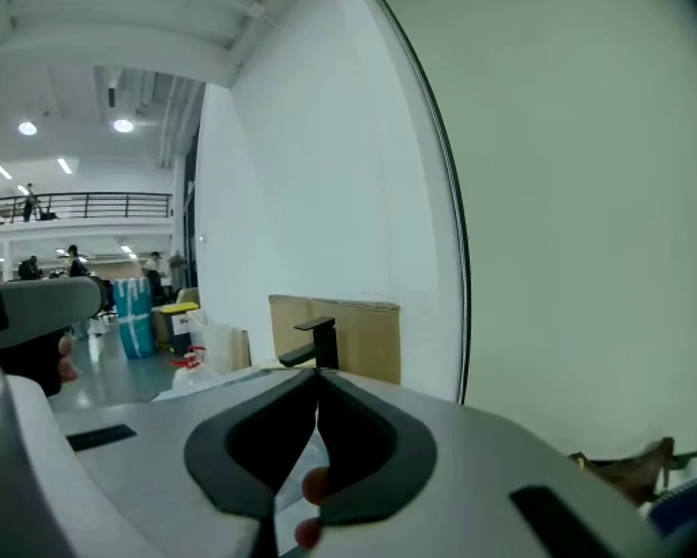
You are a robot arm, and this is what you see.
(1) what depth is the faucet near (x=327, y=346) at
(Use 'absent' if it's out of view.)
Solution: 49.1 centimeters.
